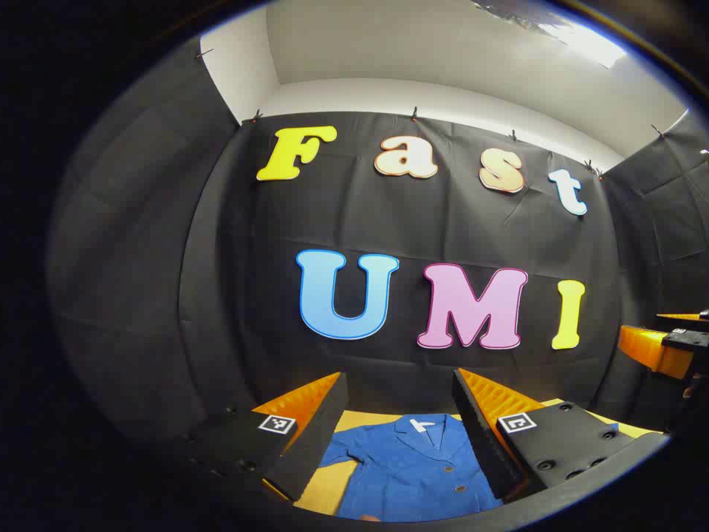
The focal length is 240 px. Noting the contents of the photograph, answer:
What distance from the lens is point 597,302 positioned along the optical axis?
1.792ft

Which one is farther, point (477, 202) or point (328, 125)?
point (328, 125)

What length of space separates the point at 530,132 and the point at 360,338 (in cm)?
128.0

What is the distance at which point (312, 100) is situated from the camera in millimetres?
955

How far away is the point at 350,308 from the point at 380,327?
117 millimetres

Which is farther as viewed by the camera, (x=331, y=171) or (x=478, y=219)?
(x=331, y=171)

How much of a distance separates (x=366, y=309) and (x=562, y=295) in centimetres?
70.0

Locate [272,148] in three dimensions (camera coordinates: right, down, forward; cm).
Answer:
(-38.8, -58.1, 88.0)

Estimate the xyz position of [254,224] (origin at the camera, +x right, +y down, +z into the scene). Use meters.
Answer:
(-0.384, -0.174, 0.828)

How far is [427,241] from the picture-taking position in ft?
2.354

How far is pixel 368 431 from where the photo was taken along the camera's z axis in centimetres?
52.7

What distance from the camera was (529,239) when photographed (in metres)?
0.639

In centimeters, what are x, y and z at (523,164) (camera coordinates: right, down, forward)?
(65.4, -48.2, 68.4)

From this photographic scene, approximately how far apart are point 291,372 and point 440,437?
54.6cm

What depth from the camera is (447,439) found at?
413 millimetres

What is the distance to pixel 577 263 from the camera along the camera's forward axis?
58.7 cm

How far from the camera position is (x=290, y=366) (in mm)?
746

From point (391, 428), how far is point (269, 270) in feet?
2.301

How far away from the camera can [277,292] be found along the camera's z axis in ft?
2.554

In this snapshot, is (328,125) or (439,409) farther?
(328,125)

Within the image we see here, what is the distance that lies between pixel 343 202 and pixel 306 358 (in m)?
0.615
